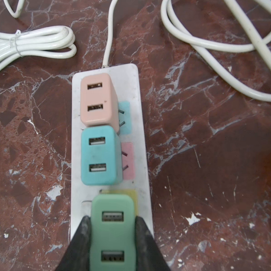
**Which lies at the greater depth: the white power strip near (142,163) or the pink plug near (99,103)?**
the white power strip

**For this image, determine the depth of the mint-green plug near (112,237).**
about 82 mm

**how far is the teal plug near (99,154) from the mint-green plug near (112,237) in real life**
about 48 mm

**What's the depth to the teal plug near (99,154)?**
about 106 mm

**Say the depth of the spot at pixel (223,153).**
about 181 mm

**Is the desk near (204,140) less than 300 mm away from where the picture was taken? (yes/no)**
yes

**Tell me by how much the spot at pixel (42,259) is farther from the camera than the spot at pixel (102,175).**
about 56 mm

